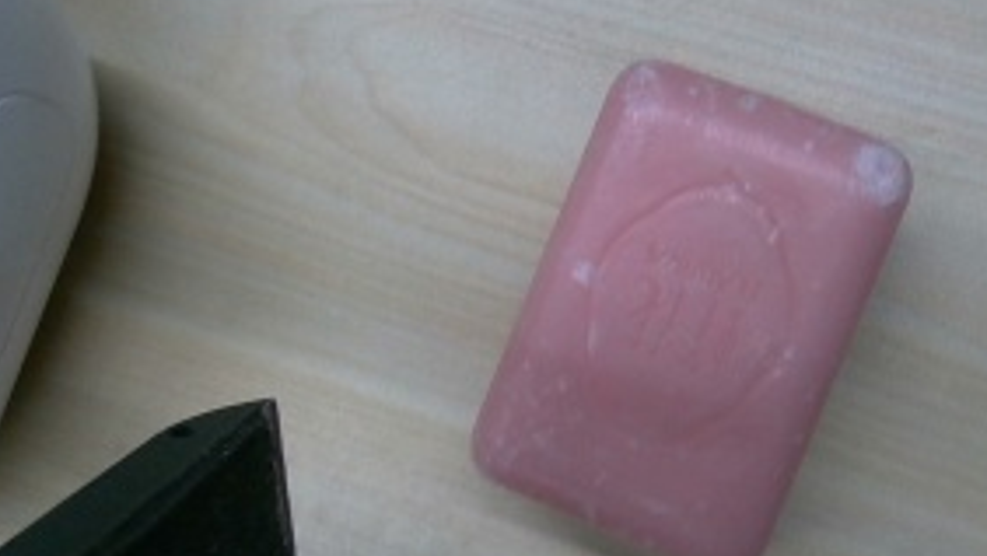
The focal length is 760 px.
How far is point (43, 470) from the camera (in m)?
0.165
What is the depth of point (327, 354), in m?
0.158
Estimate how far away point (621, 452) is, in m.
0.123
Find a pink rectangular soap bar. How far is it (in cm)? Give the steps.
Pixel: (722, 236)
Endpoints: (602, 529), (777, 102)
Apparent size = sqrt((777 - 602)**2 + (529 - 102)**2) = 461 px
Actual size ~ 7.4 cm
Depth = focal length * actual size / apparent size = 760 * 7.4 / 461 = 12.2 cm
